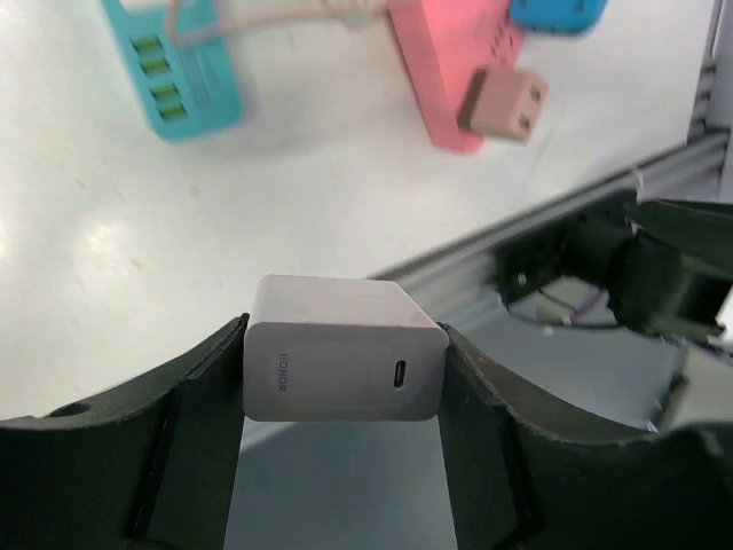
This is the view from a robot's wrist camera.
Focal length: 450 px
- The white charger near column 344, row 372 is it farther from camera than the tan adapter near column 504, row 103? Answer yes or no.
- no
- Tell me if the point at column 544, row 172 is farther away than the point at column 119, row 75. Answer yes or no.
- yes
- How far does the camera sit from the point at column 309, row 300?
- 13.9 centimeters
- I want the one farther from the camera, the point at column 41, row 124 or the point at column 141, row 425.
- the point at column 41, row 124
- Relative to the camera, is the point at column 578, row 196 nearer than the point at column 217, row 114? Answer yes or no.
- no
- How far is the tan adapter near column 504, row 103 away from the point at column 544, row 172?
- 16.5 centimeters
